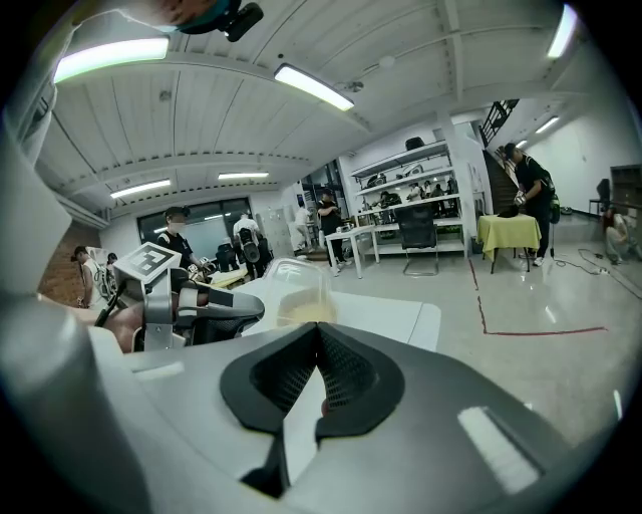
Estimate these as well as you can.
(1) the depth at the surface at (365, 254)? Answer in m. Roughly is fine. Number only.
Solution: 3.46
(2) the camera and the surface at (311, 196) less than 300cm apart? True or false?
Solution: False
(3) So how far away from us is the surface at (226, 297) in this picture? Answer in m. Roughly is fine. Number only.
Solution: 0.18
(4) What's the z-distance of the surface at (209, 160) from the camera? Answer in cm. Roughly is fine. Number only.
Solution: 230
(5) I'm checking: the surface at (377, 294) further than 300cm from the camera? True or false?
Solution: False
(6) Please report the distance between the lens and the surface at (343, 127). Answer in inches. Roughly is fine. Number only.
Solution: 106
